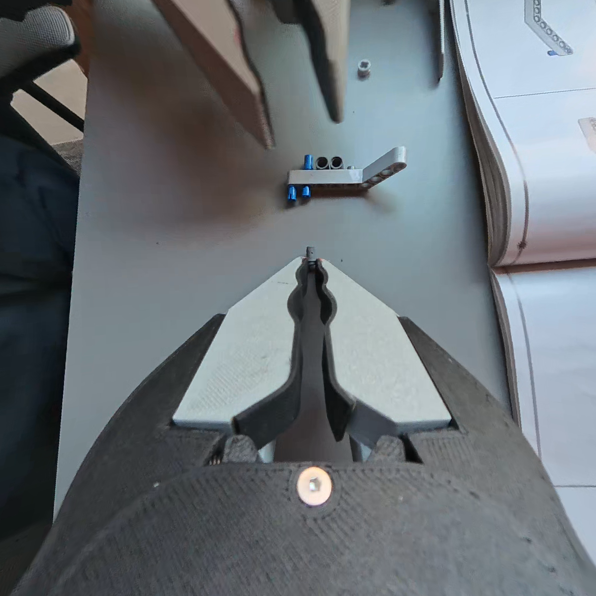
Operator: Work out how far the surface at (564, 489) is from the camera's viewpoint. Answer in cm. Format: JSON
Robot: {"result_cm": 11.8}
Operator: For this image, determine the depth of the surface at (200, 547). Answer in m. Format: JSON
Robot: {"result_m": 0.045}
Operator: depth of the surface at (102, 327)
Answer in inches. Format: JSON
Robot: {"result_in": 6.9}
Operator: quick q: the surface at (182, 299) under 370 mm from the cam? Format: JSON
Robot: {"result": true}
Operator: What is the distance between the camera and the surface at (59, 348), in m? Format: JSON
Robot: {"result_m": 0.244}
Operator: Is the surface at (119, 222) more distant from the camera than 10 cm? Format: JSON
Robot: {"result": true}
